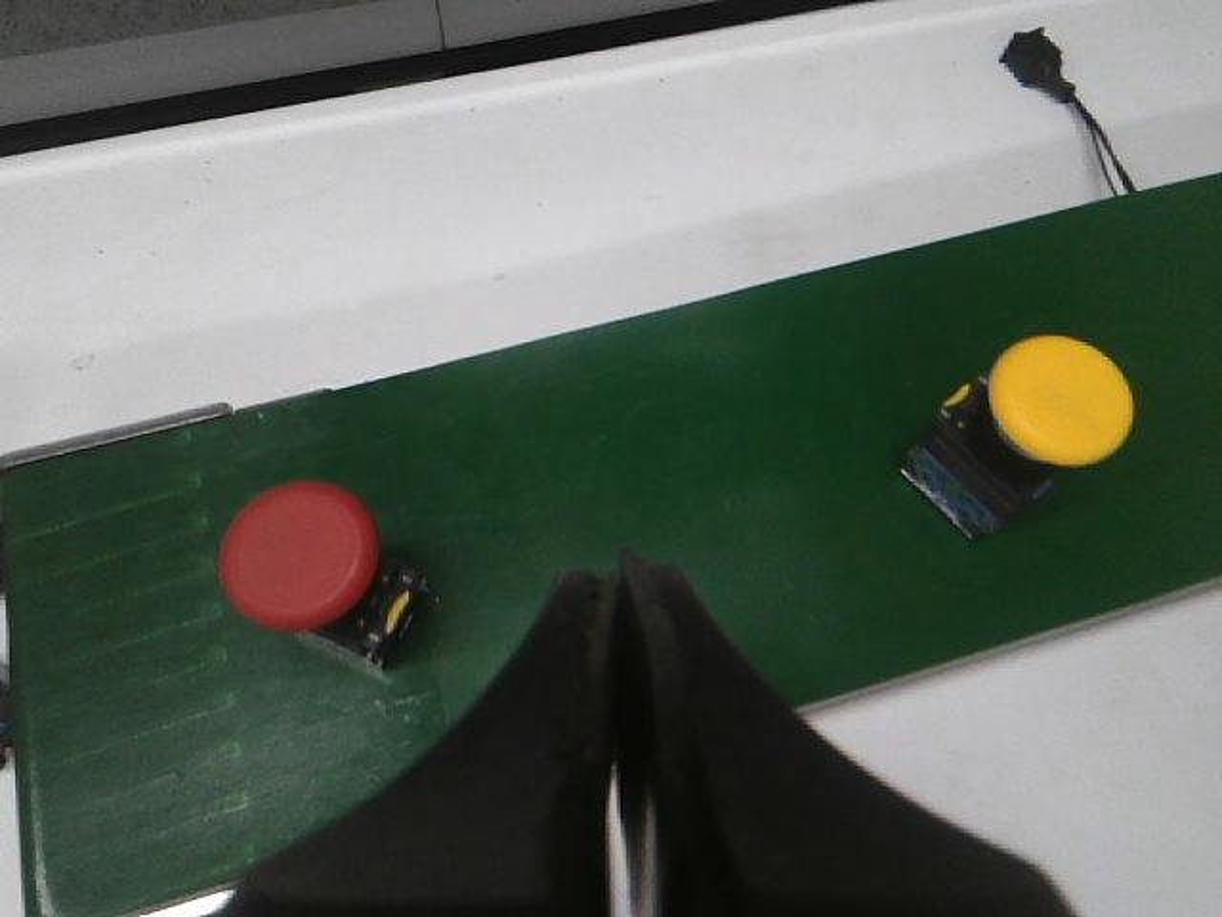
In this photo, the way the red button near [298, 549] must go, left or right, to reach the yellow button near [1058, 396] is right.
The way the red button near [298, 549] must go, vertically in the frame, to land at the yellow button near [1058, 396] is up.
